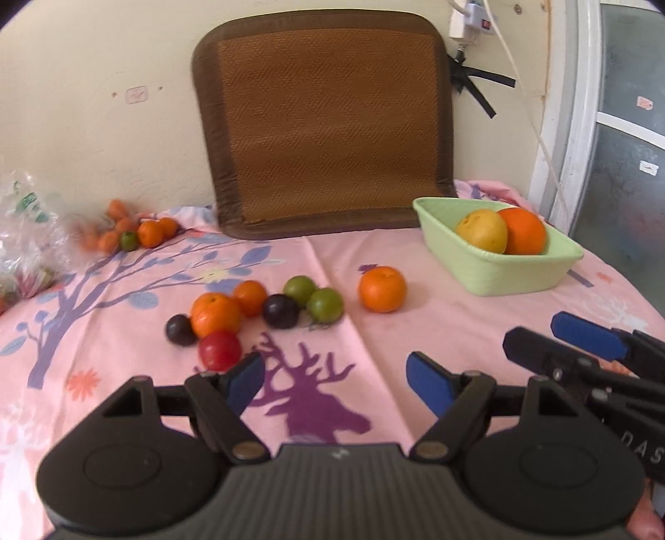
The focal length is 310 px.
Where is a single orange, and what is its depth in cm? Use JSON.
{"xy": [381, 288], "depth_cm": 24.5}
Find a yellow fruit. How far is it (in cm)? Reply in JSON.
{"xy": [482, 230], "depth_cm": 29.0}
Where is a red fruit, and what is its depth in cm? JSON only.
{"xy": [219, 350], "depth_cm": 18.6}
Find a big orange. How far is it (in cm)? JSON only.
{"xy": [523, 230], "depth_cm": 30.7}
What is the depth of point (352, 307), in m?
0.262
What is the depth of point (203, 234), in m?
0.399
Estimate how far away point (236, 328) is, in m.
0.217
